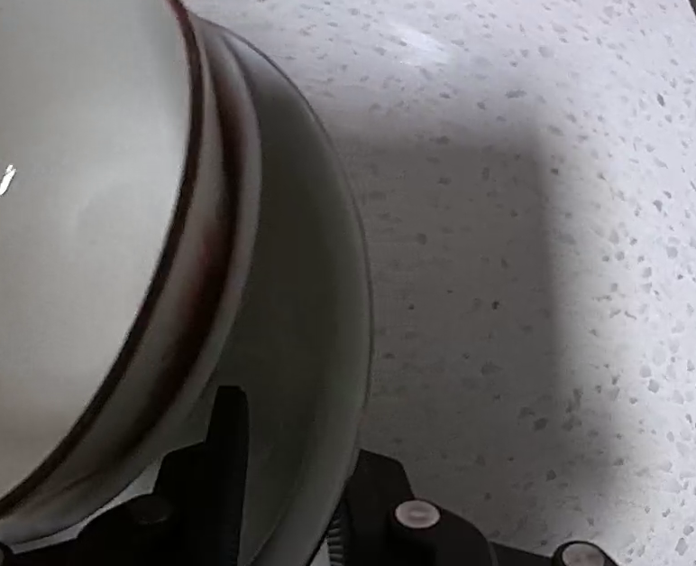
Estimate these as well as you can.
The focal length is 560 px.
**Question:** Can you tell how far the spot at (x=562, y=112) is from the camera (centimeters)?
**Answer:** 13.3

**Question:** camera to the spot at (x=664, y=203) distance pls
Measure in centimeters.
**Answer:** 12.3

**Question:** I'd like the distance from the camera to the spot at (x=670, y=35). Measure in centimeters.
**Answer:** 13.5

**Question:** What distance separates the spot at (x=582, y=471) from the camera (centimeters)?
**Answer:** 10.9

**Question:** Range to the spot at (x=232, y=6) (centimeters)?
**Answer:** 15.9

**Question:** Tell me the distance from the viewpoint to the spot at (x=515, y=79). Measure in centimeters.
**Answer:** 13.7

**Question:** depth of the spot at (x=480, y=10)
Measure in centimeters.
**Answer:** 14.4

